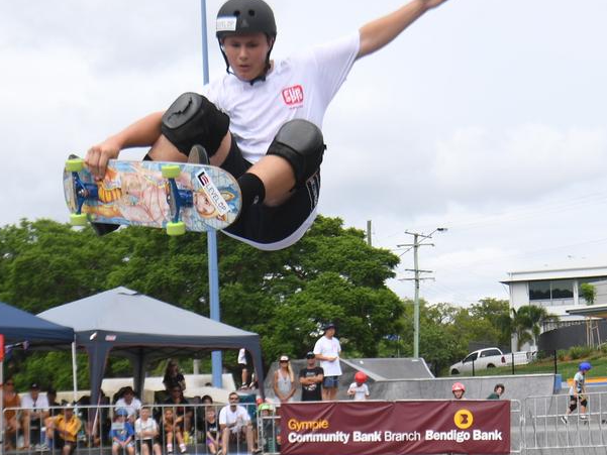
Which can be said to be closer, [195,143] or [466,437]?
[195,143]

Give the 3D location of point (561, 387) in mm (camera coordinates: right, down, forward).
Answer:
(6738, 4202, 30632)

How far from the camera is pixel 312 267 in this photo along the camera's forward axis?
45.0 metres

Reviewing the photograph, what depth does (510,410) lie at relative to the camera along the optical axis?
61.7 feet

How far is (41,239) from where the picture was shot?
47.6 m

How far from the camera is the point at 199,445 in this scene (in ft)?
63.3

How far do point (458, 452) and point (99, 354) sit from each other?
606 centimetres

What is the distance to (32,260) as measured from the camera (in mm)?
45636

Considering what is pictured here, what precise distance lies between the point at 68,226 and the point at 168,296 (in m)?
8.15

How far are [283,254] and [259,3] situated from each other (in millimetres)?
34351

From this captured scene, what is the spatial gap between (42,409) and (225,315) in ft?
80.8

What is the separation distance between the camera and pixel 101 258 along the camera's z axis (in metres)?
47.5

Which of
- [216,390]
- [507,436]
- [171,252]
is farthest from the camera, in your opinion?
[171,252]

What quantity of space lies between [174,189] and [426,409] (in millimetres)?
10535

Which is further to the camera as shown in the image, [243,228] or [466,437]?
[466,437]

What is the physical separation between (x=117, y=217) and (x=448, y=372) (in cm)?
6671

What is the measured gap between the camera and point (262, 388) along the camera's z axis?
67.5 ft

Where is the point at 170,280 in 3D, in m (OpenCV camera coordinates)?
(-4.86, 1.95, 42.48)

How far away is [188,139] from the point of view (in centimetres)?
956

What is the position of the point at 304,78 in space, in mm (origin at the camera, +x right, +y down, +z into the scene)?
(8, -1278, 9987)

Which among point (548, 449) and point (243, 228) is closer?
point (243, 228)

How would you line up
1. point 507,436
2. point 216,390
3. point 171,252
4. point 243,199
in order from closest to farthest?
point 243,199
point 507,436
point 216,390
point 171,252

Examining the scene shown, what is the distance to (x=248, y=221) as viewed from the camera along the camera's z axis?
961cm
